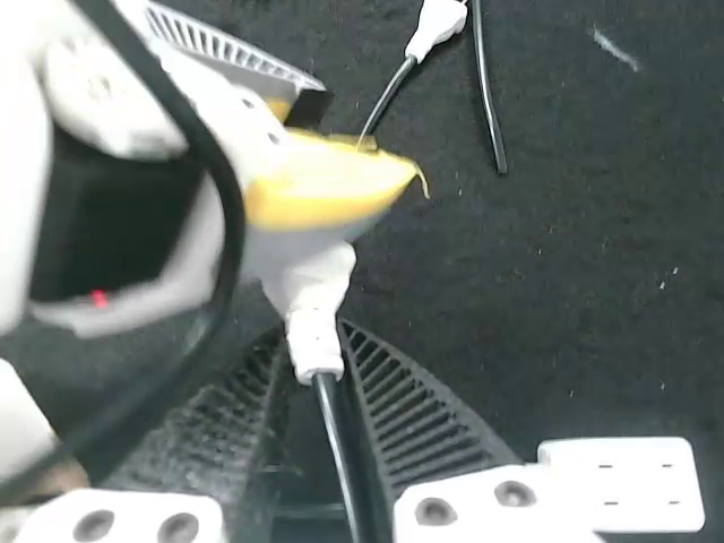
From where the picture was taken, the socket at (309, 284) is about 4.7 inches away.
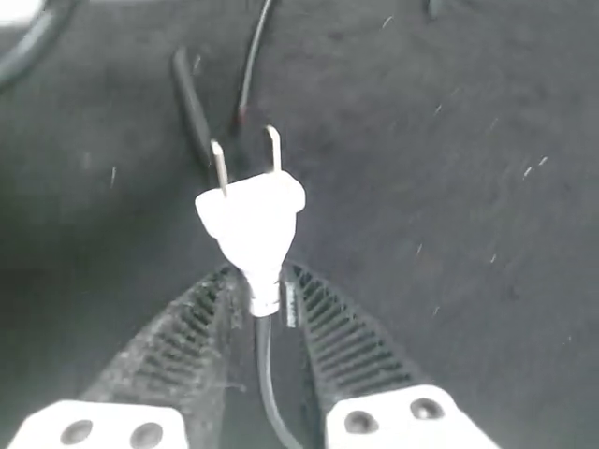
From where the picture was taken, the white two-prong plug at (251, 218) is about 4.5 inches away.
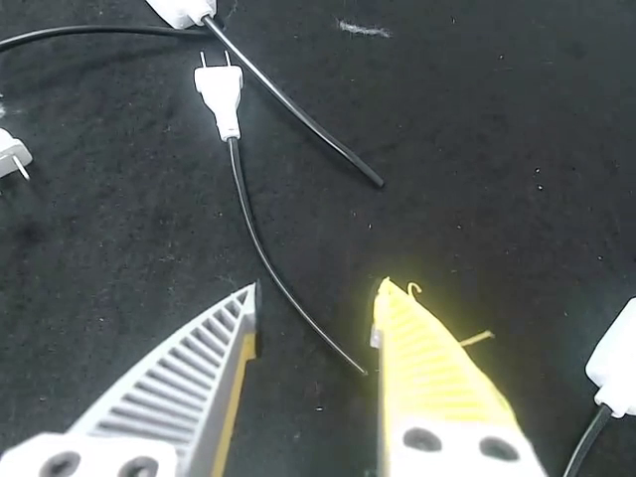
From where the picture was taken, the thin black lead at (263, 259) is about 7.7 inches away.
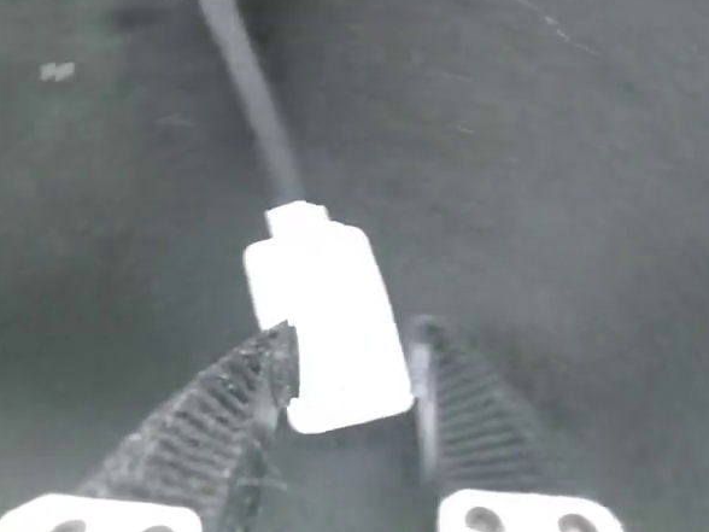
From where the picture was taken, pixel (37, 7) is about 5.7 inches away.
